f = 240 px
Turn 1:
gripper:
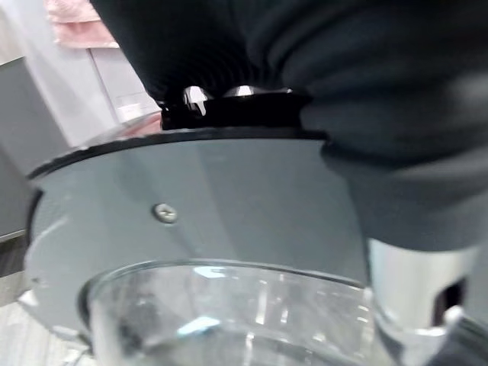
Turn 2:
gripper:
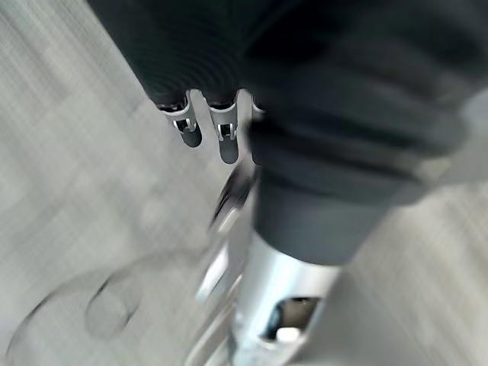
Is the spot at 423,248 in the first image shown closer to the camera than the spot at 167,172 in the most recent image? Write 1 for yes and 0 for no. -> 1
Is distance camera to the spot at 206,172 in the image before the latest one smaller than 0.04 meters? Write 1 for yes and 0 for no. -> 0
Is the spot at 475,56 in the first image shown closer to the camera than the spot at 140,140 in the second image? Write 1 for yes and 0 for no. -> 1
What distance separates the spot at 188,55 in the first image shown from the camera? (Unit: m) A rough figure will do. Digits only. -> 0.07
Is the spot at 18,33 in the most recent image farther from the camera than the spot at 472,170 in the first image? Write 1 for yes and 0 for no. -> 1
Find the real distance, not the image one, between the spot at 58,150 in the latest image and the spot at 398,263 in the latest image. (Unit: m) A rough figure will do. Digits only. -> 0.90
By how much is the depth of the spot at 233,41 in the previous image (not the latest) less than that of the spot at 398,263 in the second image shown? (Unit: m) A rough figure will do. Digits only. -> 0.56
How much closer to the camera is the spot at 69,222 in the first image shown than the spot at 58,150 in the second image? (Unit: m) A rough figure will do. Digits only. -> 0.47
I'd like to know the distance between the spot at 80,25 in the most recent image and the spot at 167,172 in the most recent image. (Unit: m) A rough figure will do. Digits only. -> 0.42
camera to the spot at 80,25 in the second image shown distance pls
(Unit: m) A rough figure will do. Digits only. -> 0.58
